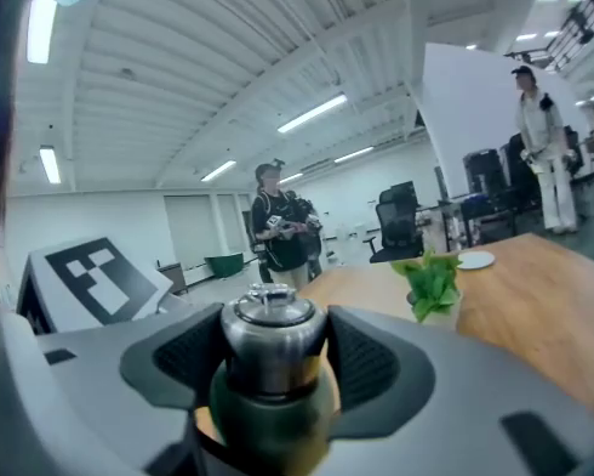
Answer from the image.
1. How far away from the viewer does the spot at (164, 256) sit in feet?
Estimated at 11.1 ft.
2. distance camera the silver lid at (272, 340)
Measure in feet.
0.2 ft from the camera.
3. Tell me how far it is between the spot at (336, 193) and the spot at (422, 175). Measure in feet.
About 7.6 ft.
4. Which of the spot at (427, 183) and the spot at (297, 353) is the camera farther from?
It's the spot at (427, 183).
5. What's the distance from my viewpoint to the spot at (309, 188) in feet?
I'd estimate 16.6 ft.
6. From the silver lid at (272, 340), how far is the spot at (164, 256) in feet?
It comes to 14.3 ft.
